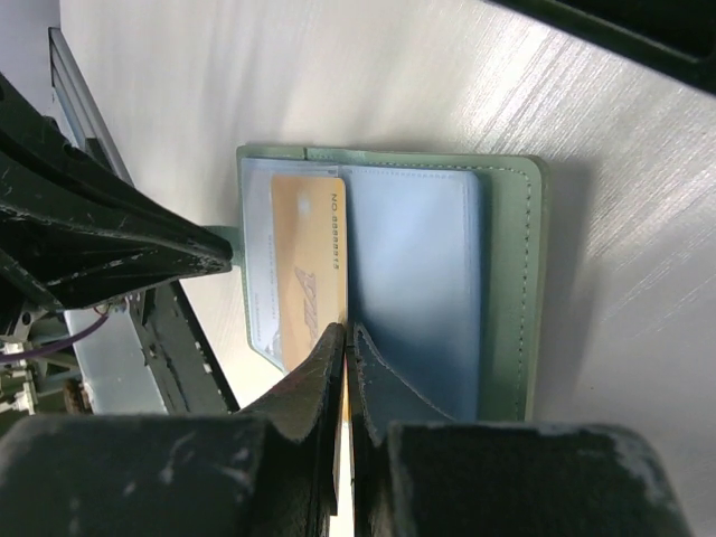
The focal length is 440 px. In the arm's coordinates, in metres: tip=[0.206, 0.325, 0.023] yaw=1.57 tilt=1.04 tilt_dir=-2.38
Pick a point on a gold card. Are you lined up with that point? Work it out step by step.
Gold card: pixel (309, 204)
Where the gripper would land if lowered vertically: (371, 324)
Gap right in the picture ≈ -0.022 m
Gap up in the picture ≈ 0.042 m
Picture right, in the arm's axes = (cos(yaw), sin(yaw)) = (cos(1.57), sin(1.57)) = (0.001, 1.000)
Picture up, in the arm's axes = (-sin(yaw), cos(yaw)) = (-1.000, 0.001)
Move = gap right × picture right + gap up × picture up = -0.022 × (0.001, 1.000) + 0.042 × (-1.000, 0.001) = (-0.042, -0.022) m
Goal = tip + move = (0.206, 0.325) + (-0.042, -0.022) = (0.164, 0.303) m
Distance to move = √((-0.042)² + (-0.022)²) = 0.047 m
Lined up (within 0.02 m)? 0.047 ≥ 0.02, so no
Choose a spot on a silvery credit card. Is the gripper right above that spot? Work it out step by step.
Silvery credit card: pixel (257, 170)
Where the gripper would land if lowered vertically: (371, 324)
Gap right in the picture ≈ -0.064 m
Gap up in the picture ≈ 0.055 m
Picture right, in the arm's axes = (cos(yaw), sin(yaw)) = (cos(1.57), sin(1.57)) = (0.001, 1.000)
Picture up, in the arm's axes = (-sin(yaw), cos(yaw)) = (-1.000, 0.001)
Move = gap right × picture right + gap up × picture up = -0.064 × (0.001, 1.000) + 0.055 × (-1.000, 0.001) = (-0.055, -0.064) m
Goal = tip + move = (0.206, 0.325) + (-0.055, -0.064) = (0.151, 0.261) m
Distance to move = √((-0.055)² + (-0.064)²) = 0.084 m
Lined up (within 0.02 m)? 0.084 ≥ 0.02, so no
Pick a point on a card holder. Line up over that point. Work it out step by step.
Card holder: pixel (516, 181)
Where the gripper would land if lowered vertically: (371, 324)
Gap right in the picture ≈ 0.055 m
Gap up in the picture ≈ 0.051 m
Picture right, in the arm's axes = (cos(yaw), sin(yaw)) = (cos(1.57), sin(1.57)) = (0.001, 1.000)
Picture up, in the arm's axes = (-sin(yaw), cos(yaw)) = (-1.000, 0.001)
Move = gap right × picture right + gap up × picture up = 0.055 × (0.001, 1.000) + 0.051 × (-1.000, 0.001) = (-0.051, 0.055) m
Goal = tip + move = (0.206, 0.325) + (-0.051, 0.055) = (0.155, 0.380) m
Distance to move = √((-0.051)² + 0.055²) = 0.075 m
Lined up before moving (within 0.02 m)? 0.075 ≥ 0.02, so no
